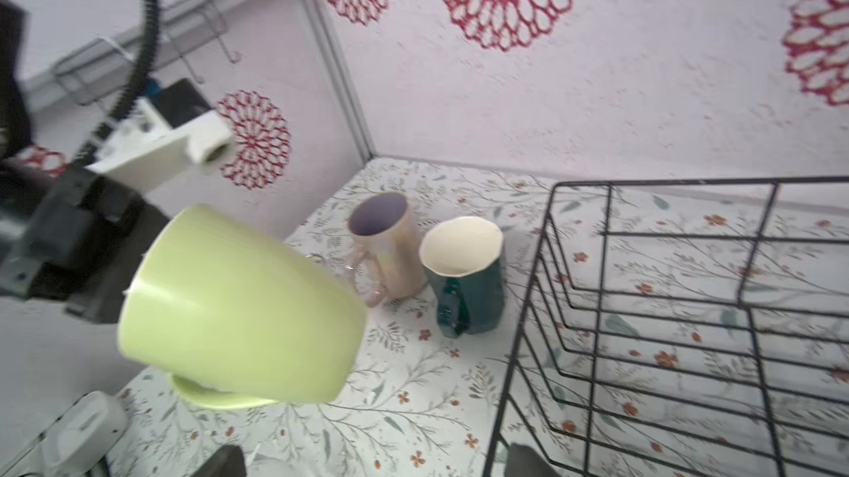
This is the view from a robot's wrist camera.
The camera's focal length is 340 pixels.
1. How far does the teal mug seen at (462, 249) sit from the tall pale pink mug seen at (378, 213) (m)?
0.156
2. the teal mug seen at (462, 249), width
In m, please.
0.073
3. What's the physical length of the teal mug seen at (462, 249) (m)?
0.122
